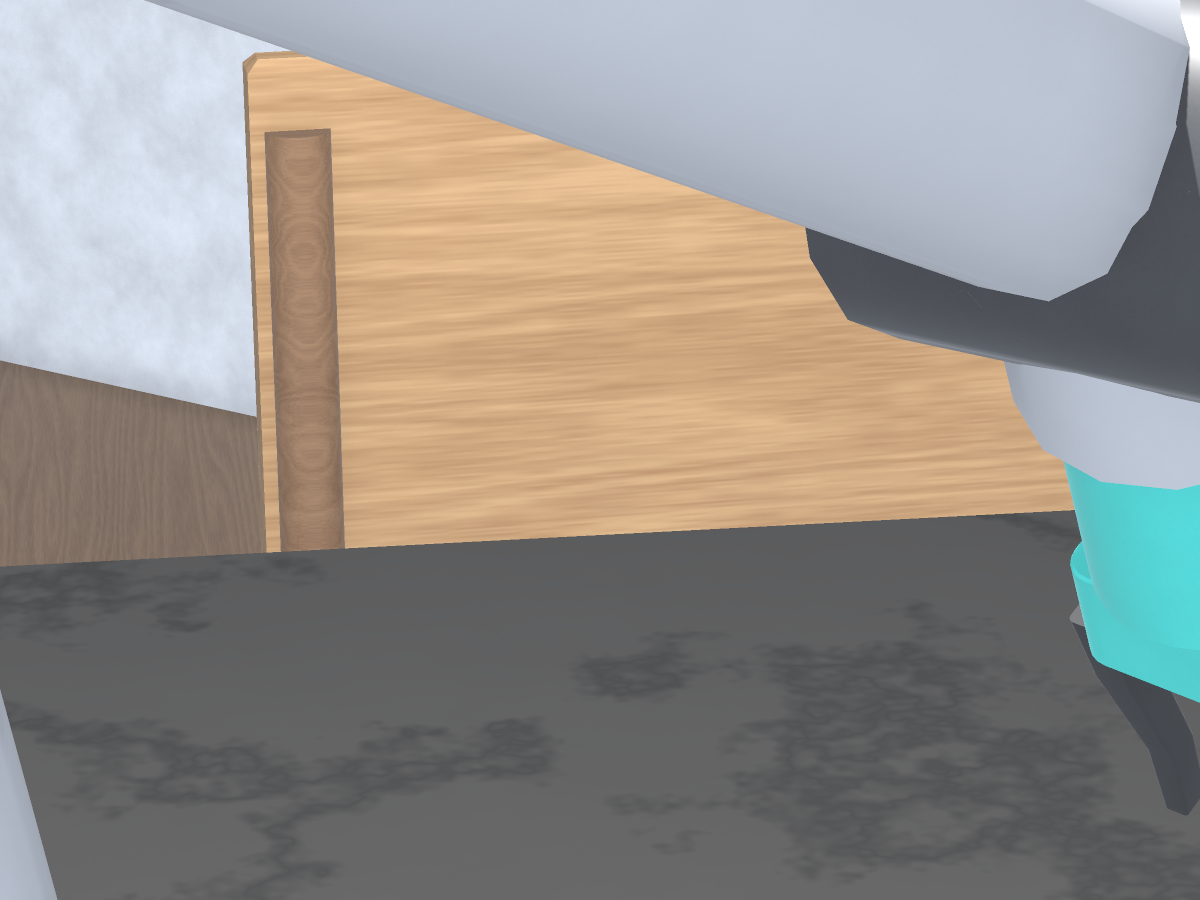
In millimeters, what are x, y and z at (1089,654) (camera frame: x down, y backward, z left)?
(54, -1153, -130)

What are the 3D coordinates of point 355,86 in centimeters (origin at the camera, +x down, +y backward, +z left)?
(-15.2, -181.5, 10.2)

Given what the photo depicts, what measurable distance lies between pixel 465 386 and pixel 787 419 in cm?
14.4

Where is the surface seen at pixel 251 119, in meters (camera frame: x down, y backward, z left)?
(-0.138, -1.811, 0.145)

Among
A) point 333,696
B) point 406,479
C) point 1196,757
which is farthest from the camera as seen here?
point 406,479

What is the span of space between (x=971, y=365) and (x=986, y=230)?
39.22 inches

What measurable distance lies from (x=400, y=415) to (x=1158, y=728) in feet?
2.44

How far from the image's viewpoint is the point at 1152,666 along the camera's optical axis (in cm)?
110.9

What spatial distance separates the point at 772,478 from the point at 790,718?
17.25 inches

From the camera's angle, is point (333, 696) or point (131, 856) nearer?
point (131, 856)

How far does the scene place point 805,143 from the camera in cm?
85.4

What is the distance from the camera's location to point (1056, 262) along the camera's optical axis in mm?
935

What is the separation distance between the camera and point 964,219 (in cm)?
90.3

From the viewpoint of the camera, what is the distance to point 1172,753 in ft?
3.84

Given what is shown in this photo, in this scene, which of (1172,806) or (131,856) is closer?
(1172,806)

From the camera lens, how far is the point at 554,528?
189.3 centimetres

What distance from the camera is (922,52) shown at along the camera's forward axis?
33.76 inches

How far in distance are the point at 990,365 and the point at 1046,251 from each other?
0.98 meters

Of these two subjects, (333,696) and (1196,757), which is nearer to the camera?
(1196,757)

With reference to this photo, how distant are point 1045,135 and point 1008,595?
69.6 cm

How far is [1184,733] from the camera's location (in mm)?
1172

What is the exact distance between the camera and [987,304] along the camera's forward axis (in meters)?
0.98

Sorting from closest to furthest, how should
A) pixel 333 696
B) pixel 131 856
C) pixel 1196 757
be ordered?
pixel 1196 757, pixel 131 856, pixel 333 696
